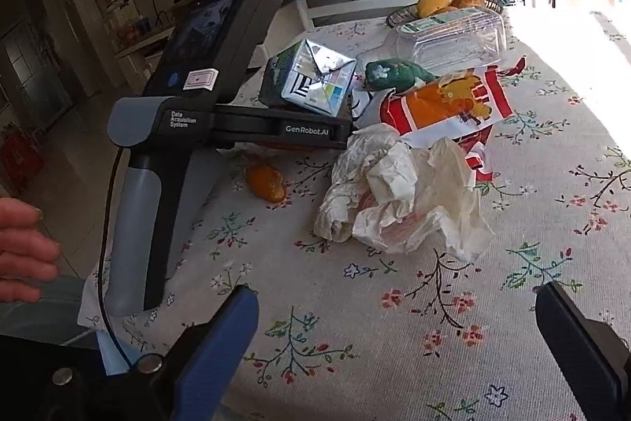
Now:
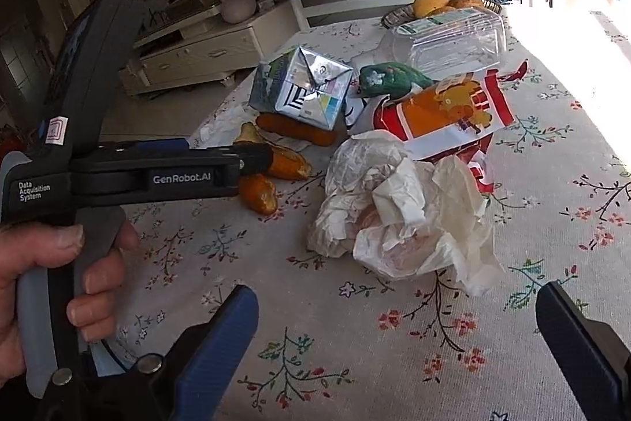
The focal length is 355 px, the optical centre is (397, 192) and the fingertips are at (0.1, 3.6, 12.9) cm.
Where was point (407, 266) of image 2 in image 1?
[401, 238]
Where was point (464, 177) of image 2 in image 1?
[455, 156]
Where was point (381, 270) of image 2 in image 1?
[377, 243]
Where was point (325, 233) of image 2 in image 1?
[327, 215]
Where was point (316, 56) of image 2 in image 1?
[322, 47]
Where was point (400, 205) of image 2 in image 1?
[389, 181]
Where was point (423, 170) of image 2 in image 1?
[419, 155]
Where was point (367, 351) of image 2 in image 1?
[370, 328]
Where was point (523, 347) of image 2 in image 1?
[520, 324]
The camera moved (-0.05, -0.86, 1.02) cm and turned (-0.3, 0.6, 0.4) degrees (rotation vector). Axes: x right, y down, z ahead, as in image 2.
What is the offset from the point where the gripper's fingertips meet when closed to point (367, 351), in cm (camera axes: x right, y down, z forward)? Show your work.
Same point in image 1: (370, 328)
Lens distortion: too large to triangulate
Depth by eye ~ 14.9 cm
Right of the camera ~ -1.3 cm
Down from the camera ~ 7.2 cm
From the fingertips = (right, down, depth) - fingertips = (-1.3, 7.2, 14.9) - (0.1, 3.6, 12.9) = (-1.4, 3.6, 2.0) cm
Would closing now pinch that exact spot? no
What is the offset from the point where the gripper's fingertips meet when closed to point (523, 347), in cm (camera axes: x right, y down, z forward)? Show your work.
Same point in image 1: (520, 324)
Lens distortion: too large to triangulate
Depth by eye ~ 13.4 cm
Right of the camera ~ 5.4 cm
Down from the camera ~ 6.6 cm
From the fingertips = (right, down, depth) - fingertips = (5.4, 6.6, 13.4) - (0.1, 3.6, 12.9) = (5.3, 3.0, 0.5) cm
Would closing now pinch that exact spot? no
